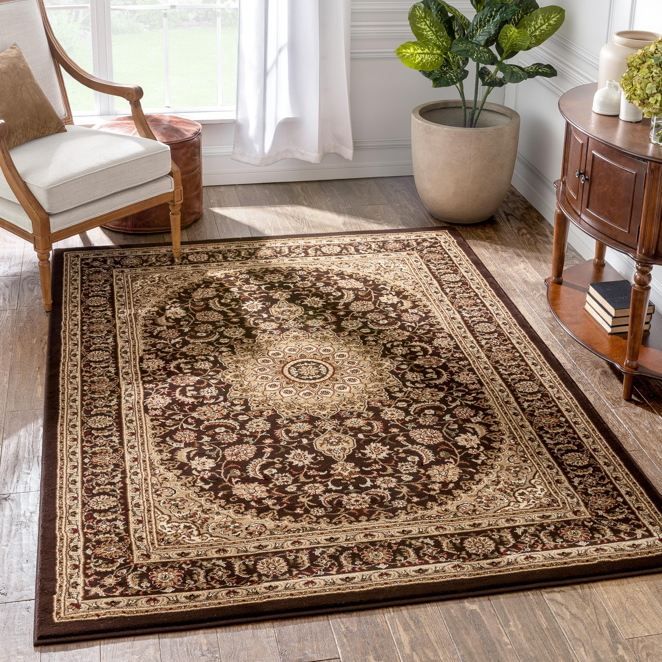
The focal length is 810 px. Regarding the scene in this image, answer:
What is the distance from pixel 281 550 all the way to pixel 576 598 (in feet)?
2.66

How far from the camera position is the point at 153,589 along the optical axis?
7.05 ft

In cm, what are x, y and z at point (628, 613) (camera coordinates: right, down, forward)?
(78, 74, 213)

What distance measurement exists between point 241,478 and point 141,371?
75cm

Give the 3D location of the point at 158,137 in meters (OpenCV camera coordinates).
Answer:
(-0.83, -0.94, 3.93)

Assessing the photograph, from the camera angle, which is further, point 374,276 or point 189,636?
point 374,276

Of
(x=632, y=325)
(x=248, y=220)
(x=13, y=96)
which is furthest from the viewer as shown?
(x=248, y=220)

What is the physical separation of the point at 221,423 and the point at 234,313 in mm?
767

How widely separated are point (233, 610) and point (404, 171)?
3.40m

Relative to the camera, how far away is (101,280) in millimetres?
3660

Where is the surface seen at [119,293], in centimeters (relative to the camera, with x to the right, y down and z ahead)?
(-93, -17, 357)

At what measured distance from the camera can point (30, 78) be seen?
3.62m

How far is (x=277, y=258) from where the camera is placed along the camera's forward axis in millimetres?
3889

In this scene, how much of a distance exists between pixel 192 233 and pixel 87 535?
2113 millimetres

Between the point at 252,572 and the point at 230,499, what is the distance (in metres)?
0.31

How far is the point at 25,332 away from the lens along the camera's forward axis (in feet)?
10.8

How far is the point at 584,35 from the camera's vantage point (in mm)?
3887

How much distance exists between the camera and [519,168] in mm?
4723

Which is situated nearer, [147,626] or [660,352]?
[147,626]

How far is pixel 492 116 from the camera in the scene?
14.2 ft

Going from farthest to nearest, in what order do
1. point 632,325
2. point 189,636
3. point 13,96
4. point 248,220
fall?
point 248,220 > point 13,96 > point 632,325 > point 189,636

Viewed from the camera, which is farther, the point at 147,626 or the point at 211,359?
the point at 211,359

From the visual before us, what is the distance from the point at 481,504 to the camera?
8.07 feet
